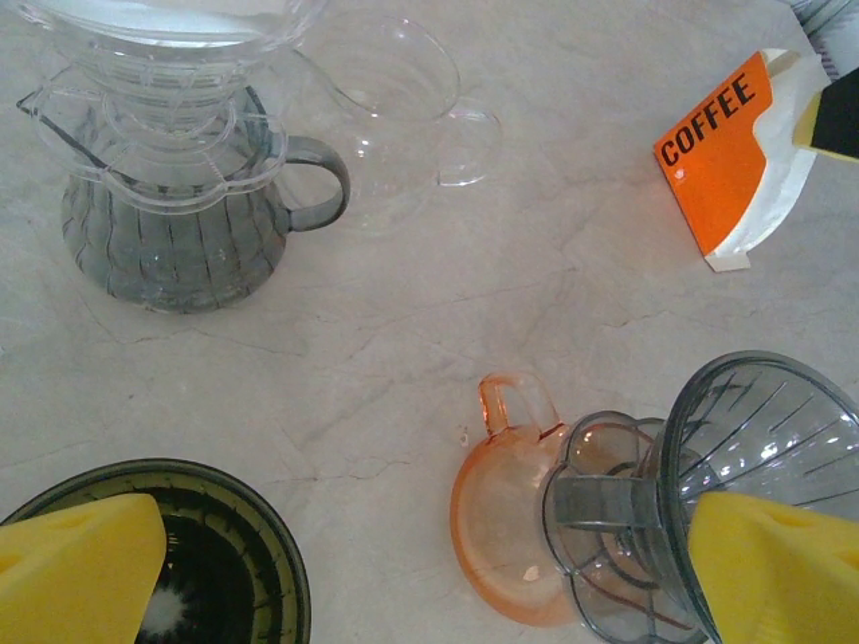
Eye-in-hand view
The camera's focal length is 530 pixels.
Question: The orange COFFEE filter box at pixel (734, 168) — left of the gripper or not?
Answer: no

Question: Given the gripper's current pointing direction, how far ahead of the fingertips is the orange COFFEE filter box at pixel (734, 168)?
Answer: 0.348 meters

